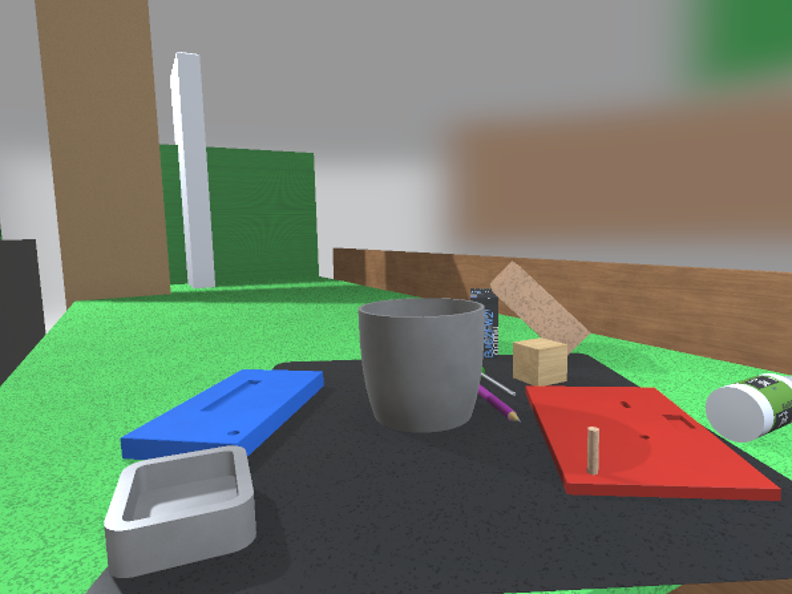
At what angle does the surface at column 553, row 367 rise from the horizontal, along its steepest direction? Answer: 90°
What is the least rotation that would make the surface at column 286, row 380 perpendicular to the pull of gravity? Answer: 0°
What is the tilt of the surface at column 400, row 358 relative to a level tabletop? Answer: 87°
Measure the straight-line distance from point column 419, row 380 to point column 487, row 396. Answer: 11.5 centimeters
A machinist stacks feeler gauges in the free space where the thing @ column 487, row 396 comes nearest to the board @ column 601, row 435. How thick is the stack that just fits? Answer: 1.7 centimeters
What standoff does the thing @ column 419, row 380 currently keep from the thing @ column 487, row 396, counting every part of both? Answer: 2.0 centimeters
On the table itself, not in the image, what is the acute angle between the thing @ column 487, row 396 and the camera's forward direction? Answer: 12°
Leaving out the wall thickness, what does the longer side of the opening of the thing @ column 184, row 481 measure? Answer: 7.1 centimeters
